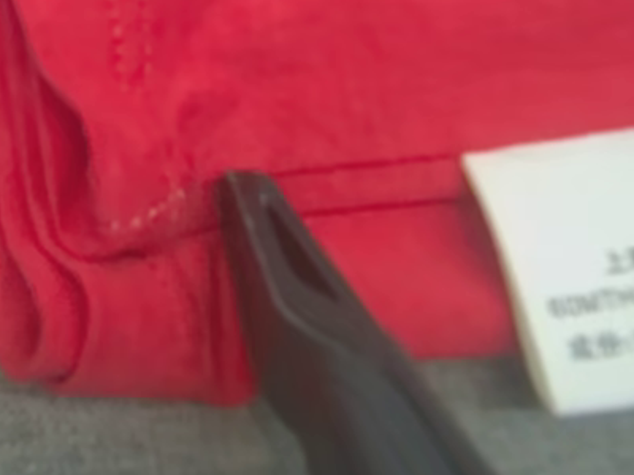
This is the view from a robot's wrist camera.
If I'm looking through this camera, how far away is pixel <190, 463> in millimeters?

94 millimetres

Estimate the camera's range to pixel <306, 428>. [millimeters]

84 millimetres

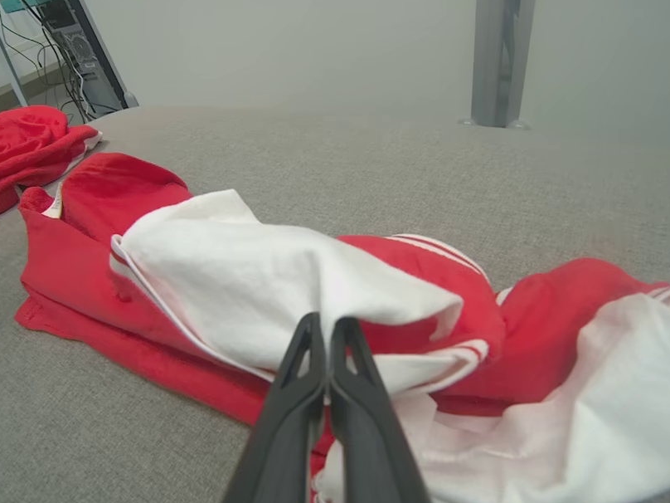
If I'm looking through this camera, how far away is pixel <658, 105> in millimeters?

517 millimetres

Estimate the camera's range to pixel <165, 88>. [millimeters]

1050 millimetres

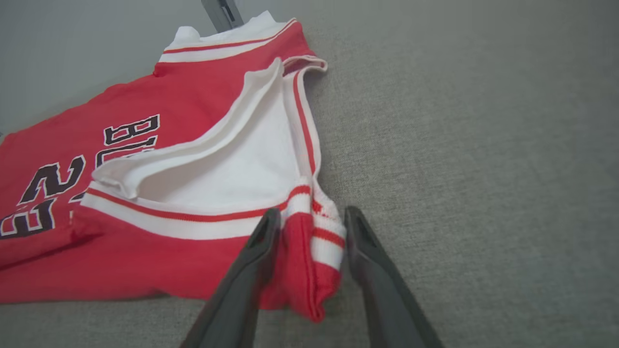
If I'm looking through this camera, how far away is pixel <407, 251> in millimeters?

104 millimetres

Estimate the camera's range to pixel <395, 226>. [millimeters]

110 millimetres

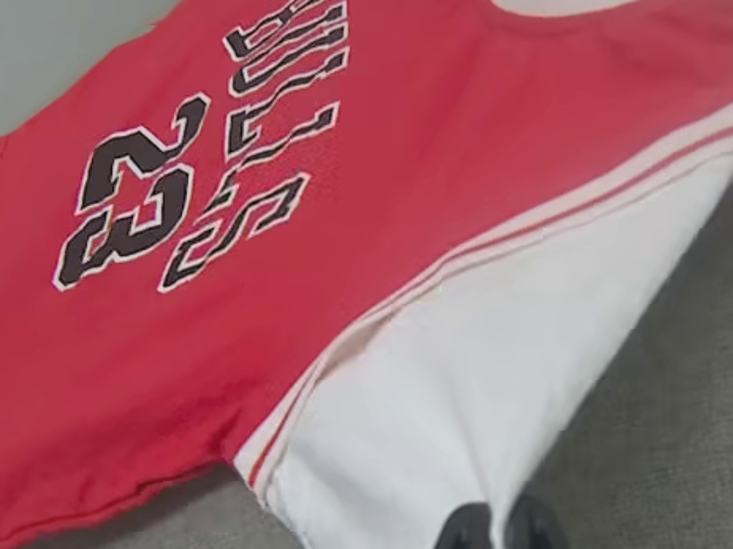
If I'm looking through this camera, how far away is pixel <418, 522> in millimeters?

146 millimetres

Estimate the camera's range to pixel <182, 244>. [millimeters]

317 millimetres

